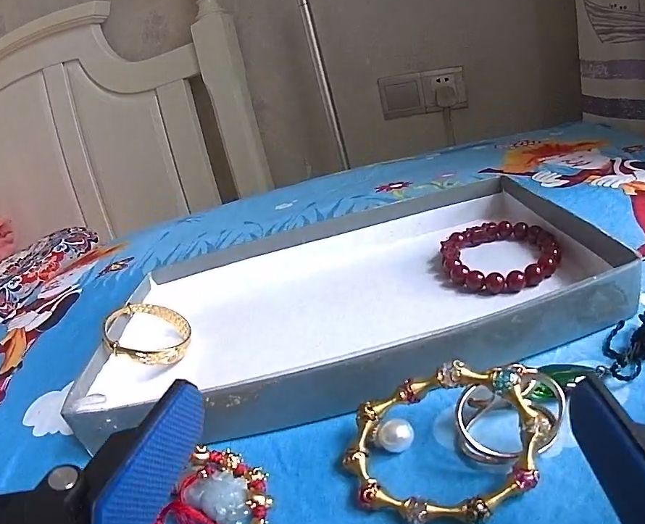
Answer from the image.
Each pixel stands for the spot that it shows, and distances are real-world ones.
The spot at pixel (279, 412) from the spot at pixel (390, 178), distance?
377 mm
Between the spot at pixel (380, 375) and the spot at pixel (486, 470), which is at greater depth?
The spot at pixel (380, 375)
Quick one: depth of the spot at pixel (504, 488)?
122 mm
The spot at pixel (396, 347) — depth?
173 mm
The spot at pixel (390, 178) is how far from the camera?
511 mm
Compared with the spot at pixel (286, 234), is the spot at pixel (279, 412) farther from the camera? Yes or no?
No
